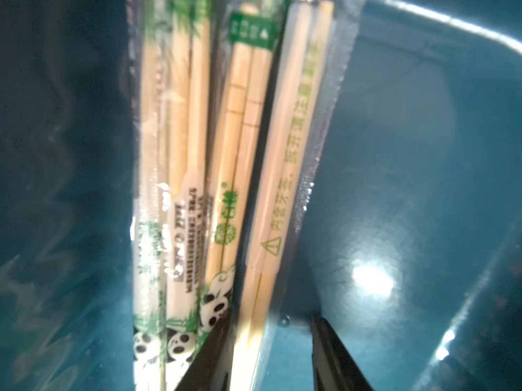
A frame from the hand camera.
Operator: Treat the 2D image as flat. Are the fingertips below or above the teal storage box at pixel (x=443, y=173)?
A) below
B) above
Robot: A) below
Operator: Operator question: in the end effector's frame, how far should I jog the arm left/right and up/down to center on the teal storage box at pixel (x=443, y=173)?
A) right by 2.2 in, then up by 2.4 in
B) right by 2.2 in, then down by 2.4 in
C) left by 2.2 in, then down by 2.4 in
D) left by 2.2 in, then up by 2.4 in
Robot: A) right by 2.2 in, then up by 2.4 in
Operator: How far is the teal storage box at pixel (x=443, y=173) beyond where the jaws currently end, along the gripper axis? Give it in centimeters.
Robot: 0.8 cm
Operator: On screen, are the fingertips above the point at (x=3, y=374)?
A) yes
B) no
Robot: A) yes
